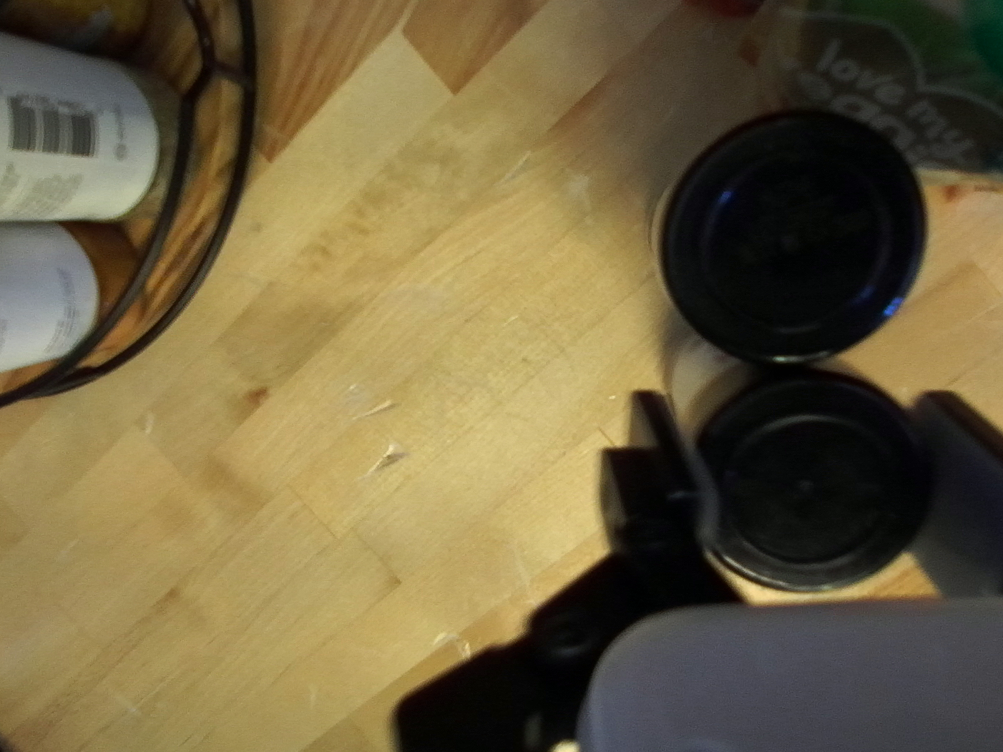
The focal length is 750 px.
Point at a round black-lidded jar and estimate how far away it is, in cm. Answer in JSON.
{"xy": [811, 483], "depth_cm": 14.2}
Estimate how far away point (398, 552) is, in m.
0.278
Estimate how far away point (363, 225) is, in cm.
25.2
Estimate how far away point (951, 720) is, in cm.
6.8
